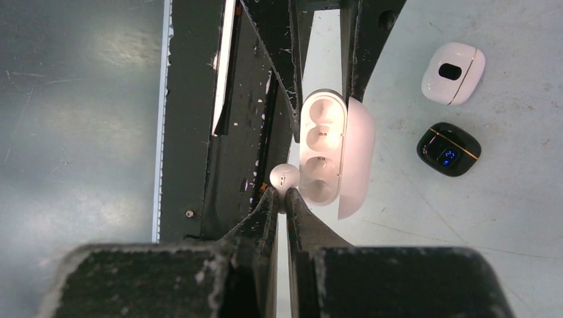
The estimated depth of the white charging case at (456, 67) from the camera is 250mm.
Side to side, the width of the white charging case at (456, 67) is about 45mm.
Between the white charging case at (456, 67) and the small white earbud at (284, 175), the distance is 205mm.
